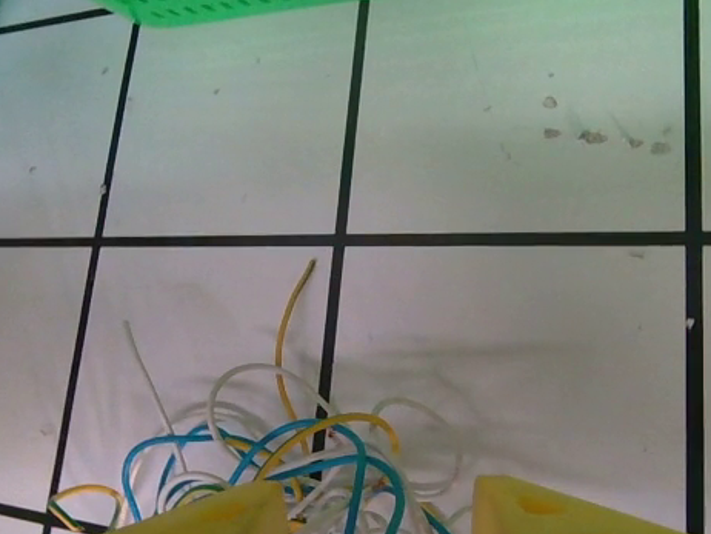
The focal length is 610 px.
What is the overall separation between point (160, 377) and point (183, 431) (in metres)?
0.021

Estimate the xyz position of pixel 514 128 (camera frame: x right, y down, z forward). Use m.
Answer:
(0.047, -0.041, 0.180)

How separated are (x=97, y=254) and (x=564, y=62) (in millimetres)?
175

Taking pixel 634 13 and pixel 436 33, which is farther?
pixel 436 33

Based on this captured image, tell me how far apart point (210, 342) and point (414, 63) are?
113 millimetres

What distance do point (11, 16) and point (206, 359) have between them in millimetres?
196

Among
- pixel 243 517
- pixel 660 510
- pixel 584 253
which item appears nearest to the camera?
pixel 243 517

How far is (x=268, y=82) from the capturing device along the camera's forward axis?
8.57 inches

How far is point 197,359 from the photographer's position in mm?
202

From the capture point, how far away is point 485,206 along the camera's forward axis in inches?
7.00

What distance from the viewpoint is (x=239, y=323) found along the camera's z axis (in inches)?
7.84

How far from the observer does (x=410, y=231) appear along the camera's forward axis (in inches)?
7.27

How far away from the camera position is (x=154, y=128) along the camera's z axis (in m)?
0.232

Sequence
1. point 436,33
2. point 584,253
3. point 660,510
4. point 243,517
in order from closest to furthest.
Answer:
point 243,517, point 660,510, point 584,253, point 436,33

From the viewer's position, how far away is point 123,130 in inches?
9.36

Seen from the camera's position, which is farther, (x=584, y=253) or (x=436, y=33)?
(x=436, y=33)

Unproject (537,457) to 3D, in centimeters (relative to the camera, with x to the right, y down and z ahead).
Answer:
(4.8, 5.0, 15.7)

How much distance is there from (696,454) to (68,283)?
0.214 m

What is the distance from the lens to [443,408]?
0.169m

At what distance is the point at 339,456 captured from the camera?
6.70 inches

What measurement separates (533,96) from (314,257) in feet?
0.270

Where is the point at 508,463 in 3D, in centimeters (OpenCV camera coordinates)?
(4.1, 5.2, 15.9)

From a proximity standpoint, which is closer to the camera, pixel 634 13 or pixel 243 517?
pixel 243 517
